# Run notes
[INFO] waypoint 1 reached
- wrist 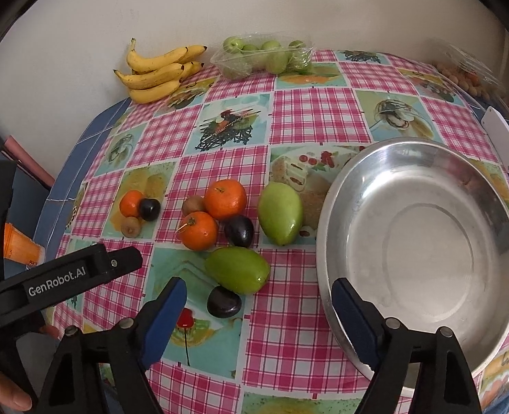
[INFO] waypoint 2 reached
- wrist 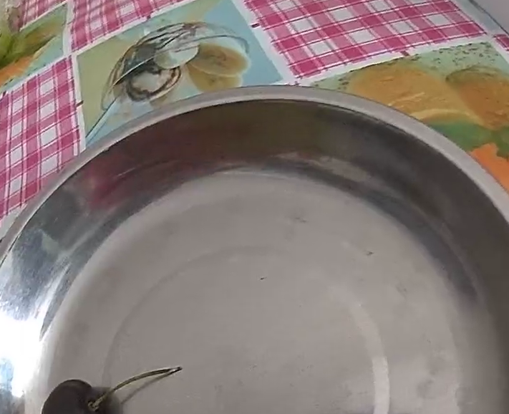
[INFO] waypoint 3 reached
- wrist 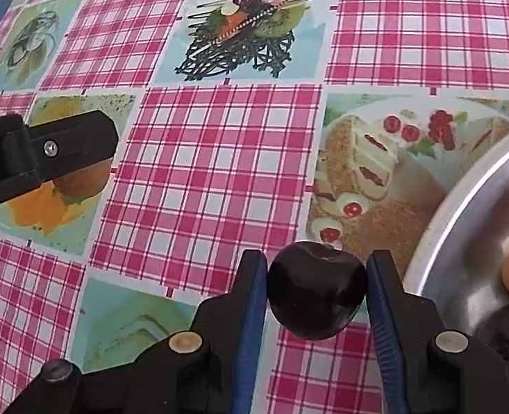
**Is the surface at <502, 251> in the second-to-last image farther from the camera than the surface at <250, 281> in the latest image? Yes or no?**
yes

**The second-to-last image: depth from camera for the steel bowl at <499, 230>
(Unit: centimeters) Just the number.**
13.2

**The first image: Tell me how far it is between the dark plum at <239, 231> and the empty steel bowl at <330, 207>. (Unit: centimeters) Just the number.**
7.6

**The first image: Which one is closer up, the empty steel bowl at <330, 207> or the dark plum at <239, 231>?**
empty steel bowl

